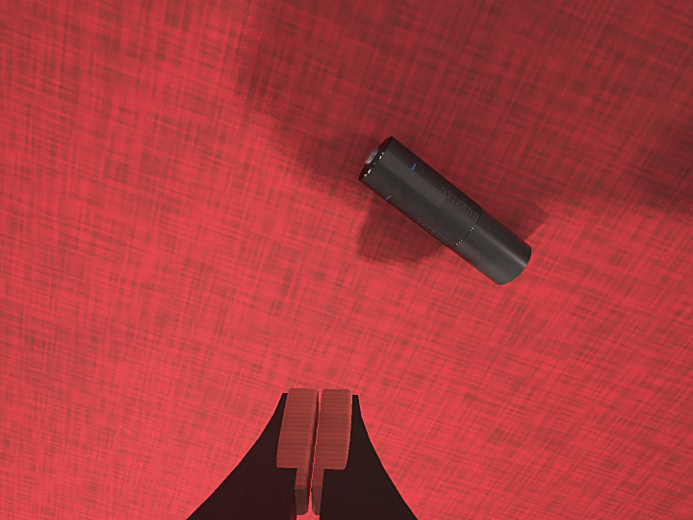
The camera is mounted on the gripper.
| claw alignment to the spot at <38, 216> | Left: 8.9 centimeters, up: 3.0 centimeters |
| Hand cam up/down from the gripper axis for the battery at <445, 212> | Up |
| gripper-closest of the spot at <576, 365> and the spot at <686, 230> | The spot at <576, 365> |
| the battery at <445, 212> lateral position vs fingertips | Right: 3.1 centimeters |
| fingertips to the battery at <445, 212> along approach axis | 2.6 centimeters |
